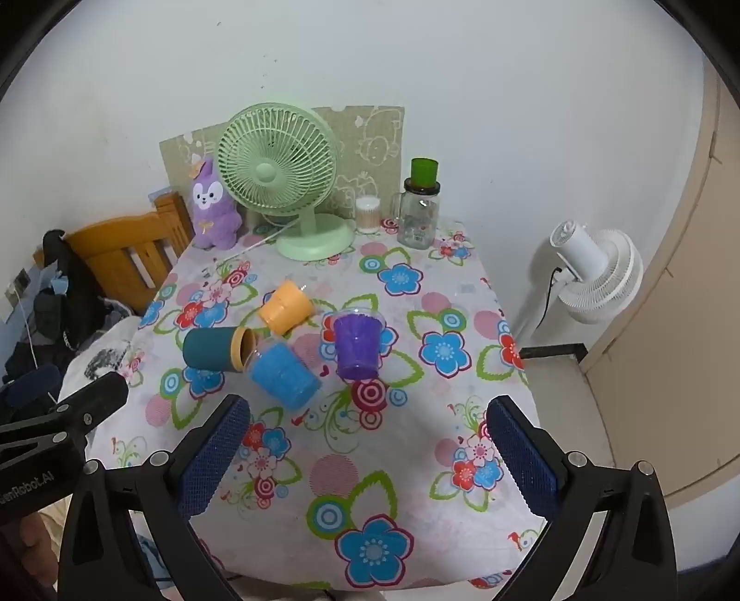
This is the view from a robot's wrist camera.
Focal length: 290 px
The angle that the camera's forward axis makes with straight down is 45 deg.
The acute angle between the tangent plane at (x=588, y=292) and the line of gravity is 29 deg.
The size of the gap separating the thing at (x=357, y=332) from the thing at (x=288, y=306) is 0.063 meters.
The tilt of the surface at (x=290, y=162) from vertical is 3 deg.
